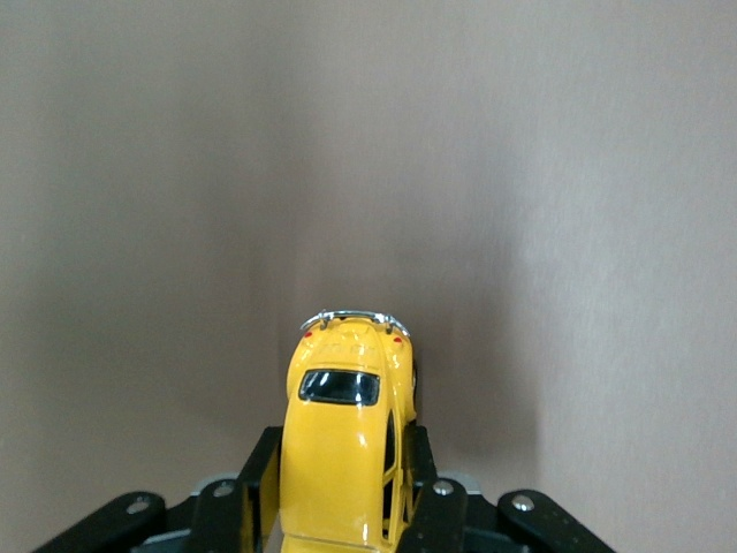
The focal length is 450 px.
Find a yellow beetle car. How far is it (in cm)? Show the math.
Pixel: (351, 377)
Endpoints: (283, 429), (402, 436)
Span in the image = √((402 − 283)² + (436 − 429)²) = 119 px
Real span ≈ 3.7 cm
Depth = focal length × real span / span in the image = 450 × 3.7 / 119 = 14.0 cm
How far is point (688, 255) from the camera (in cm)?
14.9
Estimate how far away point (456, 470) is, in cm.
16.5
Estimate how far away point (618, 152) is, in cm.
15.3
